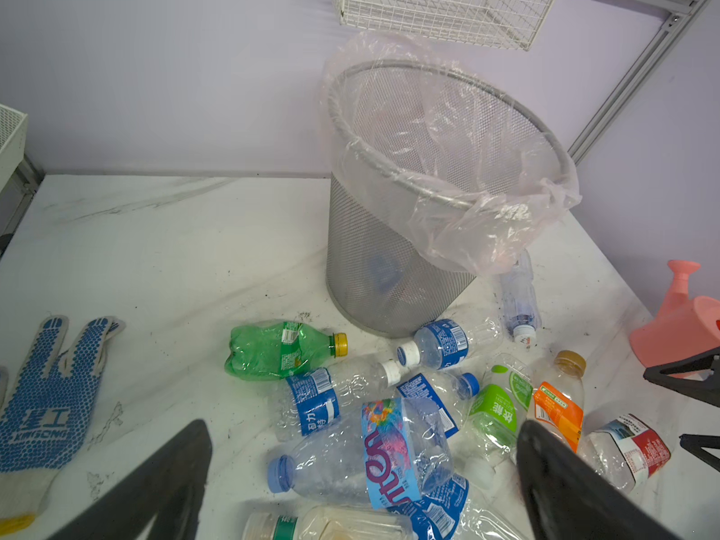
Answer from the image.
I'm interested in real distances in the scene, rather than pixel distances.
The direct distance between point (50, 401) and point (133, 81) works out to 44.2 centimetres.
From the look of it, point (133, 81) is 48.8 centimetres from the camera.
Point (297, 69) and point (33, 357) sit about 53.0 centimetres from each other.
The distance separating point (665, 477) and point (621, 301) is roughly 30.7 centimetres.
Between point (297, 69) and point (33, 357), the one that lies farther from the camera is point (297, 69).
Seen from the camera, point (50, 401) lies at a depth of 35.4 centimetres.
